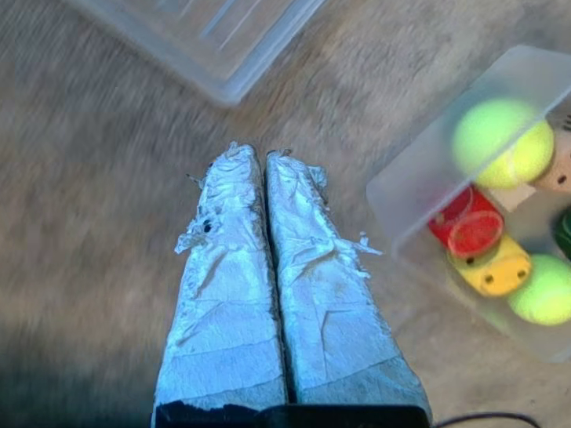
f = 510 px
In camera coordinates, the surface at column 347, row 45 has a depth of 35.5 cm.
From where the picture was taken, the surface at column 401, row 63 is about 37.6 cm away.
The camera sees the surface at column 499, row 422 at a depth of 72.3 cm.
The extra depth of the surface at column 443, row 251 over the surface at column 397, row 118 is 9.6 cm.
